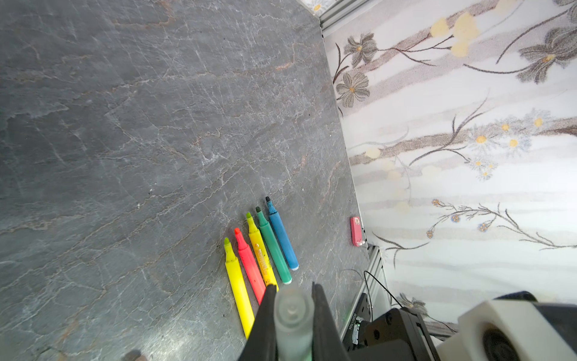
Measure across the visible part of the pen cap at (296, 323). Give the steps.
Real size ~ 1.3 cm
Opposite edges: (274, 322), (312, 324)
Size in the image = sqrt((312 - 274)**2 + (324 - 322)**2) = 38 px
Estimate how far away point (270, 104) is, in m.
0.345
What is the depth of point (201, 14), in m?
0.257
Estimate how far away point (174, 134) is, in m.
0.210
